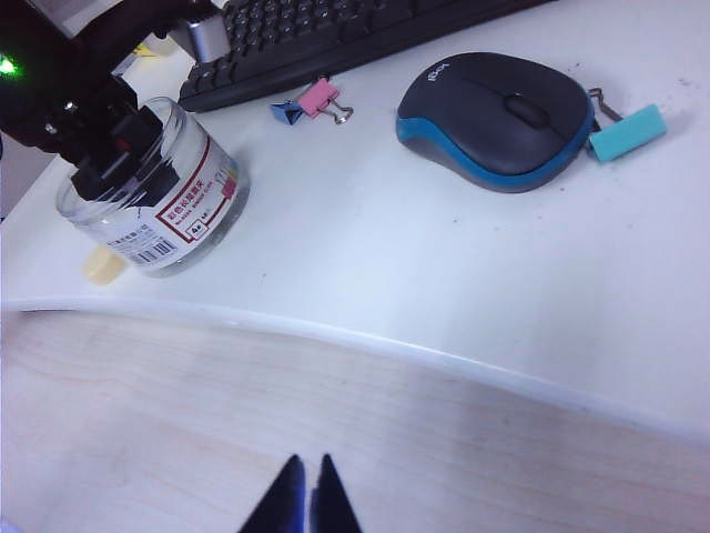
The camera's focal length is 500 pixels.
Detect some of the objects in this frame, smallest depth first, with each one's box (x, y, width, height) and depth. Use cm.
teal binder clip: [588, 88, 79, 74]; 19.3 cm
black computer mouse: [396, 52, 199, 140]; 20.9 cm
pink binder clip: [297, 78, 57, 46]; 35.3 cm
blue binder clip: [270, 100, 34, 25]; 36.2 cm
yellow object: [82, 245, 43, 40]; 36.6 cm
black keyboard: [180, 0, 369, 111]; 39.8 cm

